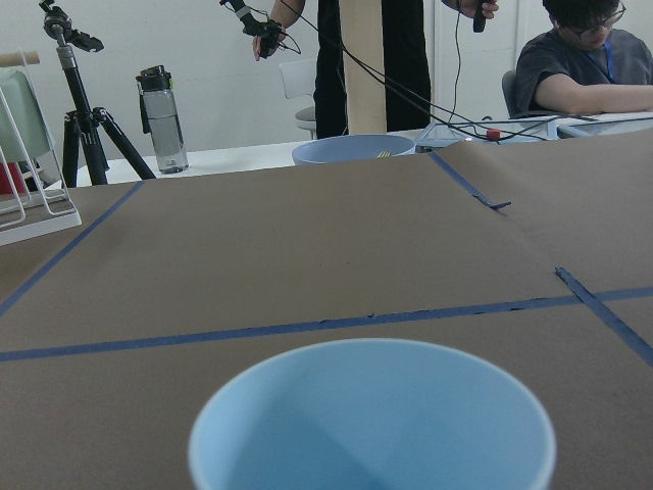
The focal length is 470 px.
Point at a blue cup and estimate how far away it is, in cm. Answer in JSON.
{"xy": [380, 413], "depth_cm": 17.2}
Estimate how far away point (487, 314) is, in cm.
29.3
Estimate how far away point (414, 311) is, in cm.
30.3
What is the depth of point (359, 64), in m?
1.150
